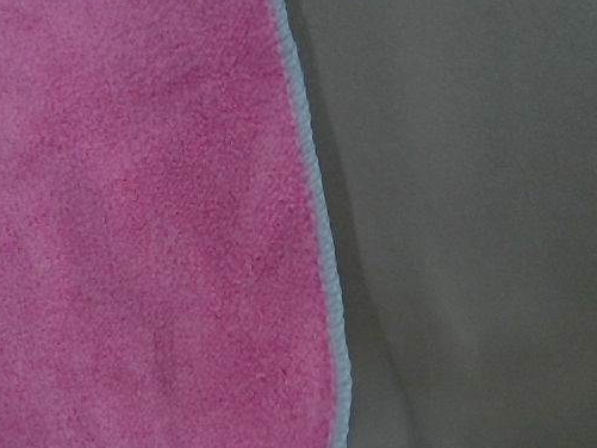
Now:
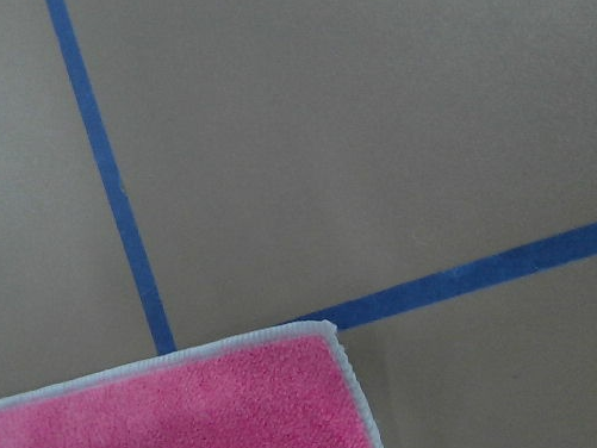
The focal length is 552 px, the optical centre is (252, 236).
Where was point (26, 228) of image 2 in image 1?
out of view
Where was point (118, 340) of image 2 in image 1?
out of view
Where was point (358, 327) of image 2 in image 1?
out of view
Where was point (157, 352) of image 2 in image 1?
out of view
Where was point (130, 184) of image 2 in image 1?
out of view
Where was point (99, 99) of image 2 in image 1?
out of view
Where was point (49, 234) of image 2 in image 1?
out of view
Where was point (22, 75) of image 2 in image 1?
out of view
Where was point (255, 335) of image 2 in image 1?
out of view
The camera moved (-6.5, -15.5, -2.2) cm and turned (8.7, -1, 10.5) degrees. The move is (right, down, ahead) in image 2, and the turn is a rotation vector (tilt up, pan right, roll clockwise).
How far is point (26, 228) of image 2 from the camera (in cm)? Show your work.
Same point in image 1: out of view, so can't triangulate
Depth by eye ≈ 27.3 cm
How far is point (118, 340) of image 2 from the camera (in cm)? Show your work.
Same point in image 1: out of view, so can't triangulate
Depth by eye ≈ 25.2 cm
